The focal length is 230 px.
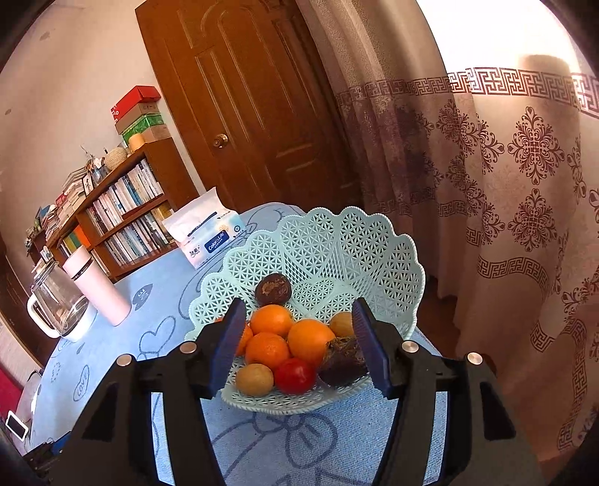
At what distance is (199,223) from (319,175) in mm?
829

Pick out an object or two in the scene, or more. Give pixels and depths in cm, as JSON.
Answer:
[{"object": "basket", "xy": [379, 261], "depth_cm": 20.9}, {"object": "red tomato", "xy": [295, 375], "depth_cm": 13.6}]

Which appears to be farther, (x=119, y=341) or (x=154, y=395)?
(x=119, y=341)

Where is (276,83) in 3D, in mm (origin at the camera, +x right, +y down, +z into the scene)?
(-98, -761, 884)

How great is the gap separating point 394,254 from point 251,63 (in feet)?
3.663

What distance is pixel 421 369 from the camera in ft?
0.198

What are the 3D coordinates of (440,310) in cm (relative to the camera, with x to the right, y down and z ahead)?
(59.6, 27.2, 79.5)

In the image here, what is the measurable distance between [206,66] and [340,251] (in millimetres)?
1160

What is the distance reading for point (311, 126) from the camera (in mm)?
997

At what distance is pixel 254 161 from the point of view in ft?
3.567

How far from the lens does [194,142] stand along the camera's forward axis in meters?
1.026

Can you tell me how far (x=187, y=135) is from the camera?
1.008 metres

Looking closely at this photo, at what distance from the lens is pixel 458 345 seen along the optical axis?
58.2 cm

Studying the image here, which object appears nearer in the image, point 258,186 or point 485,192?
point 485,192

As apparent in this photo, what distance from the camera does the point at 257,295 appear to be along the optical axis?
0.245 meters

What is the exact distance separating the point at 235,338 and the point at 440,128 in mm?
719

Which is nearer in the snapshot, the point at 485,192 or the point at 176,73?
the point at 485,192

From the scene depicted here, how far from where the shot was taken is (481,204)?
0.427m
